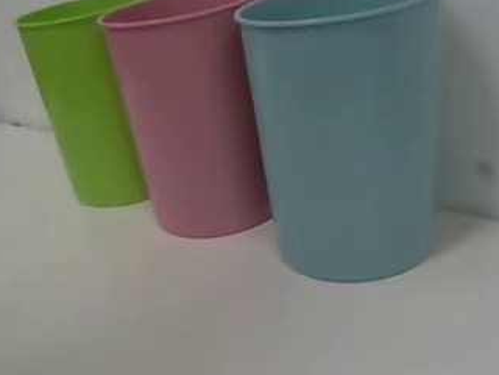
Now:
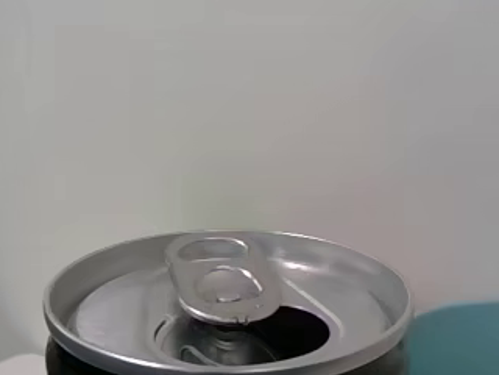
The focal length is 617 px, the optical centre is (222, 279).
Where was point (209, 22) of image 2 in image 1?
out of view
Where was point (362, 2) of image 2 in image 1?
out of view
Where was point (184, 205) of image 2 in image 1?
out of view
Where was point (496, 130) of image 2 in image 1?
out of view
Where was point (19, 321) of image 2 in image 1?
out of view
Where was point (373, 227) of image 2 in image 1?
out of view
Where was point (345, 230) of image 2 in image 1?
out of view
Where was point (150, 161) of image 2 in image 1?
out of view
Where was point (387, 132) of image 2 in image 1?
out of view
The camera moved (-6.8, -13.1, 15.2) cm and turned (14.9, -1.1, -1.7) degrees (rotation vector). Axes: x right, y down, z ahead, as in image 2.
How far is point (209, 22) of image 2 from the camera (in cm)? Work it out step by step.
In image 1: out of view, so can't triangulate
Depth by eye ≈ 56.4 cm
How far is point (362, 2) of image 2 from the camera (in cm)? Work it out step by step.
In image 1: out of view, so can't triangulate
Depth by eye ≈ 45.9 cm
